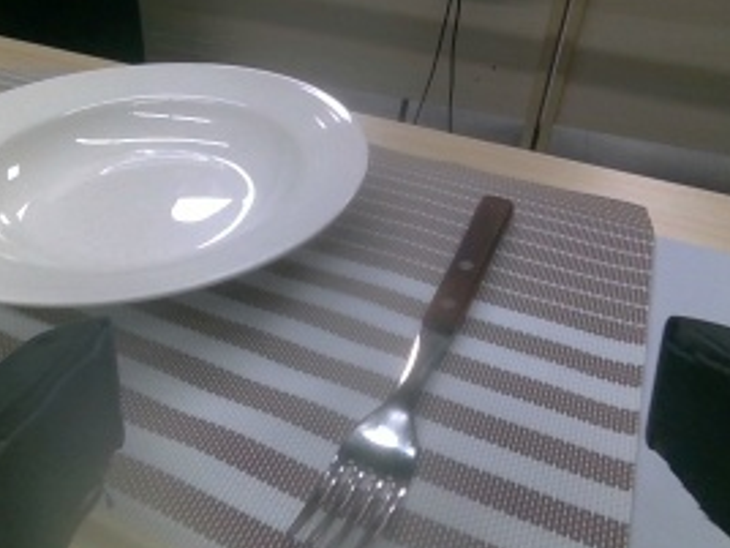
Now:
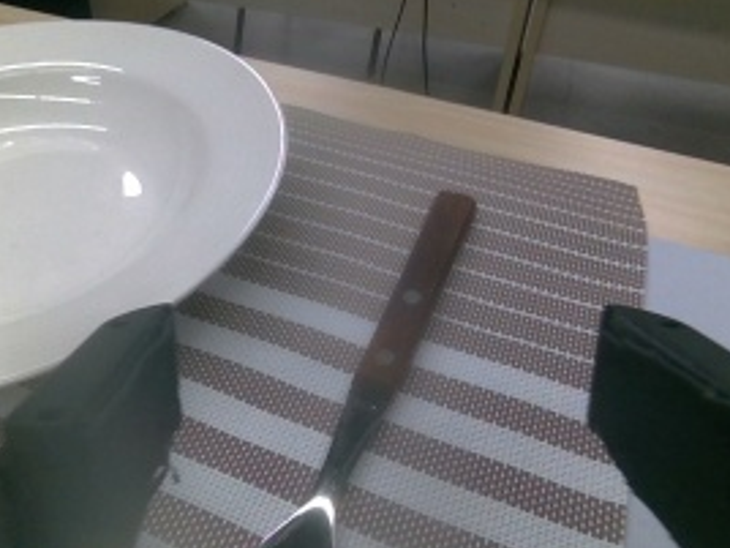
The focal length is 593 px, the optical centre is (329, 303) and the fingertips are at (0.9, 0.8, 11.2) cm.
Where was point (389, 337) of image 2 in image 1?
[451, 290]
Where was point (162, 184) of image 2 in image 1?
[262, 183]
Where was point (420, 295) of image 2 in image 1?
[473, 265]
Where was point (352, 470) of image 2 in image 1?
[425, 381]
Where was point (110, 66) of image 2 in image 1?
[226, 98]
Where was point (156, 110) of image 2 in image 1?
[261, 130]
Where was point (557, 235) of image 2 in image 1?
[580, 233]
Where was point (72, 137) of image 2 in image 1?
[193, 148]
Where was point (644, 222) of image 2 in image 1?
[651, 227]
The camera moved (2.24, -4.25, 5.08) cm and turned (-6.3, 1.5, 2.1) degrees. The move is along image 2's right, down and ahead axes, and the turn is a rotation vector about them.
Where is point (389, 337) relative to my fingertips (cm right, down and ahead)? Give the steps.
Match in image 1: (451, 290)
Lens distortion: small
Corrected for the turn = (451, 290) rotated by (6.3, -1.5, -2.1) degrees = (434, 220)
Disparity in y = 220 − 337 = -117 px
Pixels from centre = 220 − 303 = -83 px
Depth = (focal length × move down − pixels from centre × move ahead) / disparity = (593 × (-4.25) − (-83) × 5.08) / (-117) = (-2520.25 − (-421.64)) / (-117) = -2098.61 / (-117) = 17.9 cm
Right of the camera = (x − centre x) × depth / focal length = (389 − 329) × 17.9 / 593 = 1.8 cm
Down from the camera = (y − centre y) × depth / focal length = (337 − 303) × 17.9 / 593 = 1.0 cm
Offset = (right, down, depth) − fingertips = (1.8, 1.0, 17.9) − (0.9, 0.8, 11.2) = (0.9, 0.2, 6.7) cm
Would closing now pinch that exact spot? no
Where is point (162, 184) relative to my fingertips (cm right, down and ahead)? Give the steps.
Match in image 1: (262, 183)
Lens distortion: small
Corrected for the turn = (262, 183) rotated by (6.3, -1.5, -2.1) degrees = (238, 116)
Disparity in x = 238 − 162 = 76 px
Pixels from centre = 238 − 329 = -91 px
Depth = (focal length × move right − pixels from centre × move ahead) / disparity = (593 × 2.24 − (-91) × 5.08) / 76 = (1328.32 − (-462.28)) / 76 = 1790.6 / 76 = 23.6 cm
Right of the camera = (x − centre x) × depth / focal length = (162 − 329) × 23.6 / 593 = -6.6 cm
Down from the camera = (y − centre y) × depth / focal length = (184 − 303) × 23.6 / 593 = -4.7 cm
Offset = (right, down, depth) − fingertips = (-6.6, -4.7, 23.6) − (0.9, 0.8, 11.2) = (-7.5, -5.5, 12.4) cm
Would closing now pinch that exact spot? no
